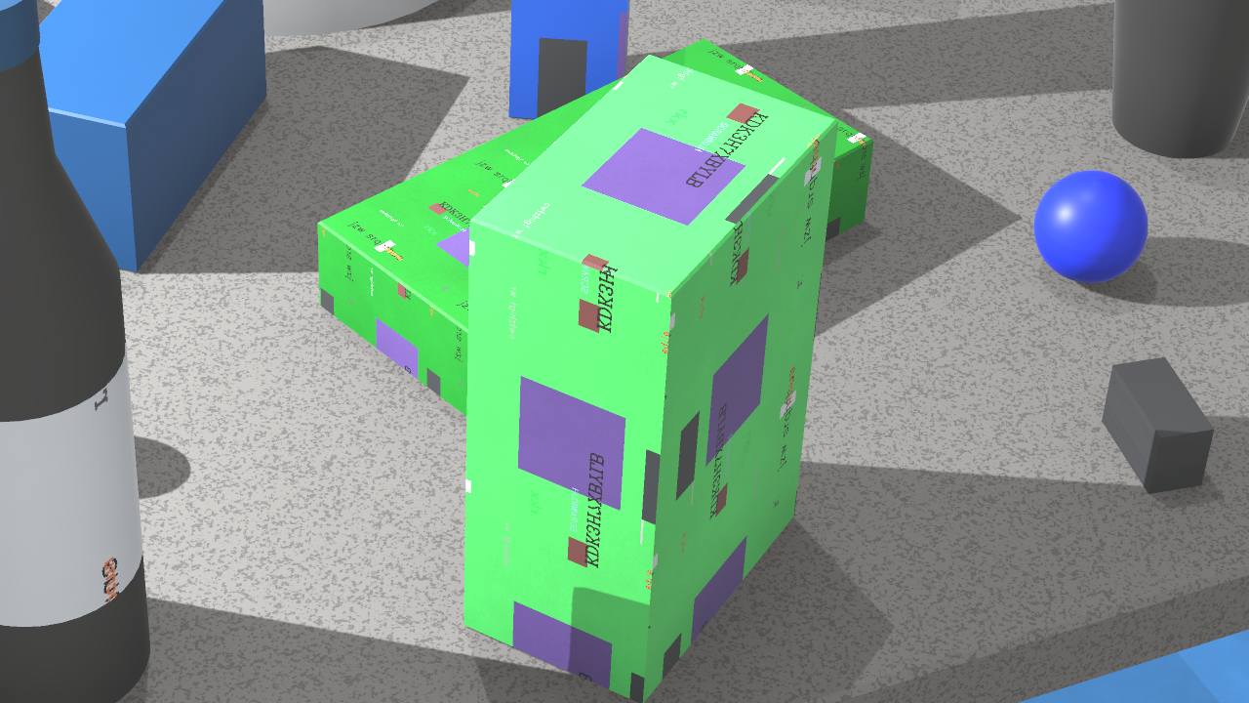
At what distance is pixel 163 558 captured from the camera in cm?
88.1

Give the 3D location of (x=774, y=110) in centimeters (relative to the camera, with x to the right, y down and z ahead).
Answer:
(4.3, -6.9, 81.5)

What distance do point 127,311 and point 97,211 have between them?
37 mm

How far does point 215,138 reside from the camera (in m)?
1.036

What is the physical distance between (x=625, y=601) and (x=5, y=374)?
0.191 meters

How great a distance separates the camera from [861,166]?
1.015 metres

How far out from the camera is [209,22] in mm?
1006

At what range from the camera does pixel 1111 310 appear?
1.001 metres

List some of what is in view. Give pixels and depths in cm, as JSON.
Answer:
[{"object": "ball", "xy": [1091, 227], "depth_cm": 98.6}, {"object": "box", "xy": [640, 370], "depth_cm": 76.6}]

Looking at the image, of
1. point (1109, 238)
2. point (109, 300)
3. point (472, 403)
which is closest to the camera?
point (109, 300)

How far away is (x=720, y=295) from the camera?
77.8cm

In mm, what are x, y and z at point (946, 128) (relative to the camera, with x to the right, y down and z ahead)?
(123, -85, 1086)

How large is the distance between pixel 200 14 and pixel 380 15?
126 mm

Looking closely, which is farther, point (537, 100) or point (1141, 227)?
point (537, 100)

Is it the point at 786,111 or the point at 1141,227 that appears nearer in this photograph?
the point at 786,111

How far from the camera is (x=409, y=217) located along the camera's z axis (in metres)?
0.963

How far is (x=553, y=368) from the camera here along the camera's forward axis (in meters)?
0.783

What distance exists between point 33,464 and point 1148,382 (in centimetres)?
37.1
